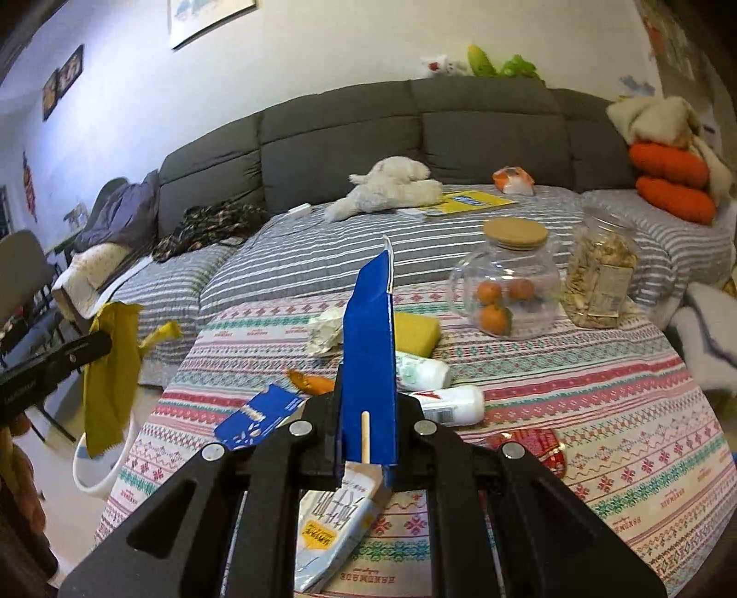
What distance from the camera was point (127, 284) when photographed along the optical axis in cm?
64.9

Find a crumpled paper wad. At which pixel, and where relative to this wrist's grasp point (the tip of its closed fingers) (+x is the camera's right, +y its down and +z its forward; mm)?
(328, 330), offset (-43, -4, 222)

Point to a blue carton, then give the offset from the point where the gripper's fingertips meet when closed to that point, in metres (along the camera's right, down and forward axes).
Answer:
(369, 350), offset (0.001, -0.023, -0.043)

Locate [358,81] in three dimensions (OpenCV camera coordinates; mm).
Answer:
(-15, -898, 882)

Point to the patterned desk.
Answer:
[599,396]

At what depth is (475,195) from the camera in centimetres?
64.6

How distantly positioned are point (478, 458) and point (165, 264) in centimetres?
89.7

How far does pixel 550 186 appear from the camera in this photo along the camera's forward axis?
0.769m

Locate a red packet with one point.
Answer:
(537, 444)

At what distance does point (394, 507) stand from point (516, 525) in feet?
0.605

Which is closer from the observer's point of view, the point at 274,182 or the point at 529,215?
the point at 529,215

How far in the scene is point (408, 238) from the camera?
1.584 feet

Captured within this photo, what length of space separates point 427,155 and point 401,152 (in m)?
0.091

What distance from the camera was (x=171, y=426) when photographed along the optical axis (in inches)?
11.30

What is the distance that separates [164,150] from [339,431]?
63.99 inches

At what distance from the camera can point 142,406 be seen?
738mm

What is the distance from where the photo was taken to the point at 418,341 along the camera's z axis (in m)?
0.310

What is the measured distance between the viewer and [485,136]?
0.769 metres

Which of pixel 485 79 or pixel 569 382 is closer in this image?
pixel 569 382

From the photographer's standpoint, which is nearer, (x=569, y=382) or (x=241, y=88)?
(x=569, y=382)

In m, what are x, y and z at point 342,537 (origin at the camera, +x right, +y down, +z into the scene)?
(-0.014, 0.162, 0.148)
